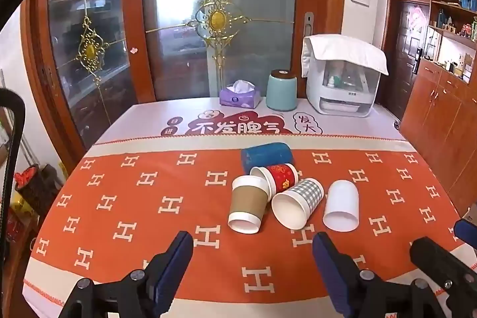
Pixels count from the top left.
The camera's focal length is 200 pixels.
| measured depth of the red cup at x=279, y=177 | 38.3 cm |
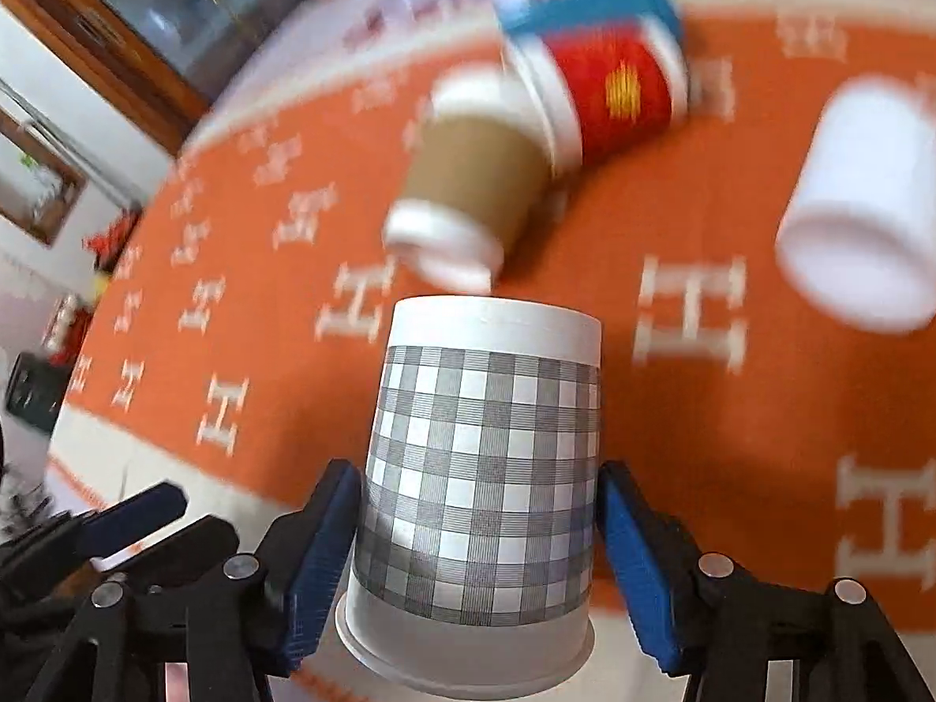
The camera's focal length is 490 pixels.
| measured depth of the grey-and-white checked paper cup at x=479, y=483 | 8.4 cm |
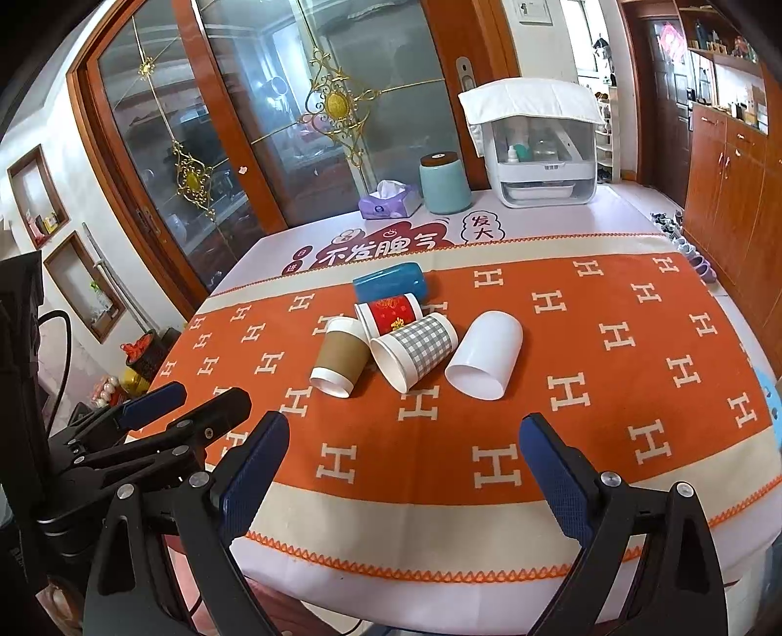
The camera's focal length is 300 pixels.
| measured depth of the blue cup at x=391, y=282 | 43.3 cm |
